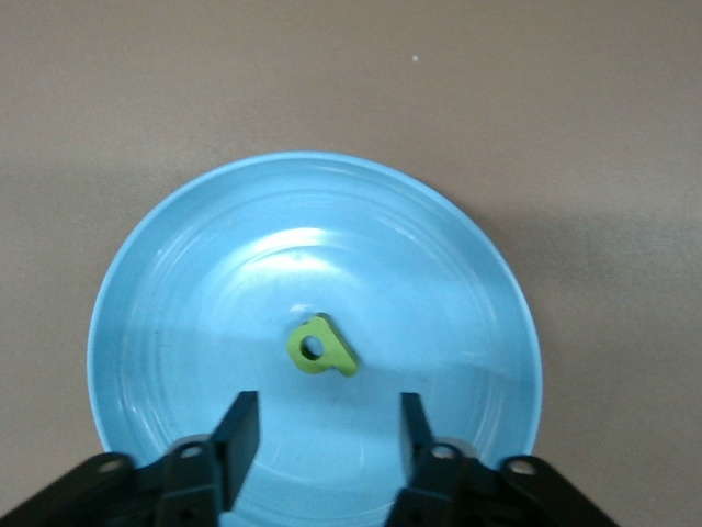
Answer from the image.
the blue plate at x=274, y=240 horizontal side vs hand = left
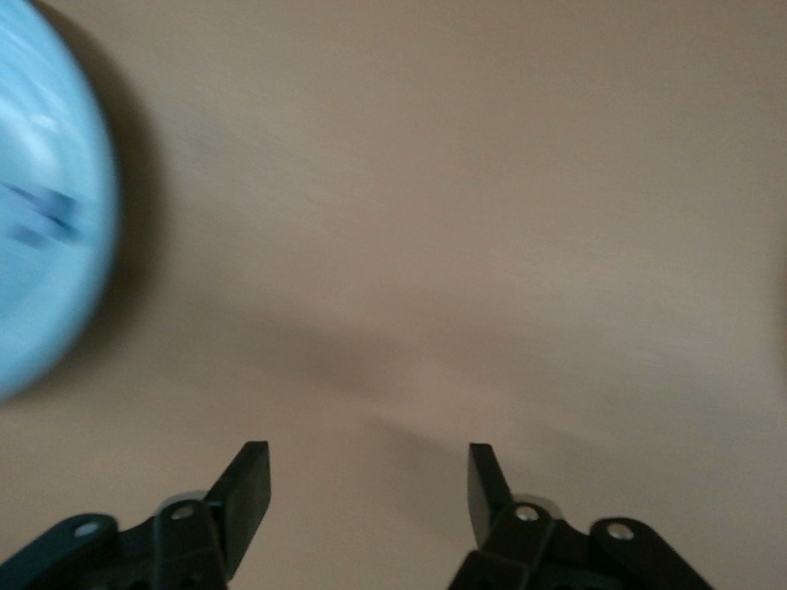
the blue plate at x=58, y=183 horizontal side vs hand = left
